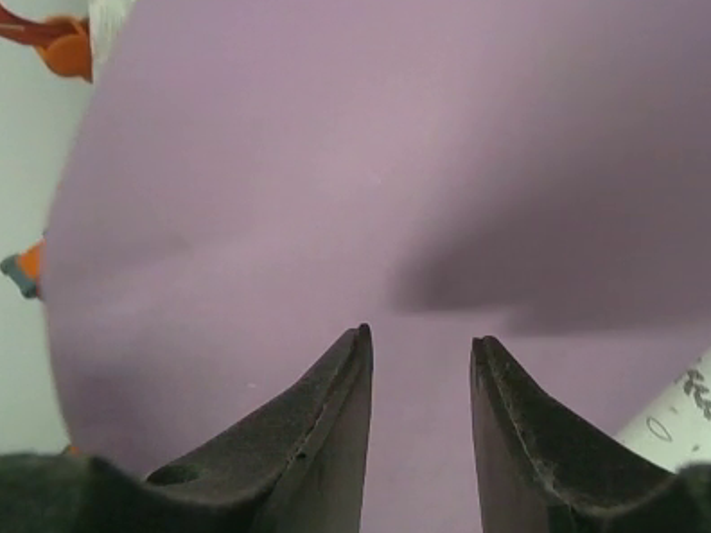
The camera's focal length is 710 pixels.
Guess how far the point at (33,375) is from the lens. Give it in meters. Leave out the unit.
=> 0.850
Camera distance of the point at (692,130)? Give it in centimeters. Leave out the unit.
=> 15.0
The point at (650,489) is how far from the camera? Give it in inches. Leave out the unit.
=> 2.7
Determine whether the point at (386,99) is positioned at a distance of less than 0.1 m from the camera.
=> Nope
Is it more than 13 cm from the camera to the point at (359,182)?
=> Yep
